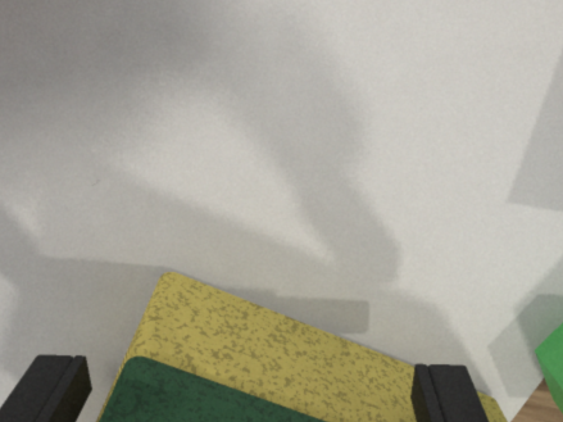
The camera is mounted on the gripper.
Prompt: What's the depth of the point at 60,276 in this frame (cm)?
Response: 12.5 centimeters

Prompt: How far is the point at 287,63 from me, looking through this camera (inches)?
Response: 4.2 inches

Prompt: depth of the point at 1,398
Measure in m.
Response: 0.139 meters

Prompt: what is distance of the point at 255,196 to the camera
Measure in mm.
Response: 117 millimeters

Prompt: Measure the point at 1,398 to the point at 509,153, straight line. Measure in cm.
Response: 14.1 centimeters

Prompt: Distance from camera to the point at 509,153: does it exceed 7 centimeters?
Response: yes

